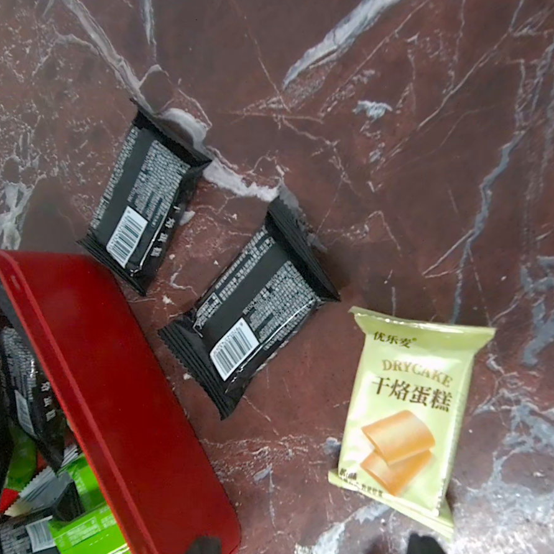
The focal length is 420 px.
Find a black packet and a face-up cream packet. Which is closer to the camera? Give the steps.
Black packet: at (261, 299), depth ~ 19.0 cm
Face-up cream packet: at (418, 356), depth ~ 16.5 cm
Comparison: 16.5 < 19.0
Answer: face-up cream packet
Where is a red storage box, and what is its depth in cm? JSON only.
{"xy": [161, 488], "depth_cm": 19.1}
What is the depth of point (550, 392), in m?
0.161
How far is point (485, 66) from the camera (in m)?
0.162
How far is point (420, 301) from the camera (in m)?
0.178
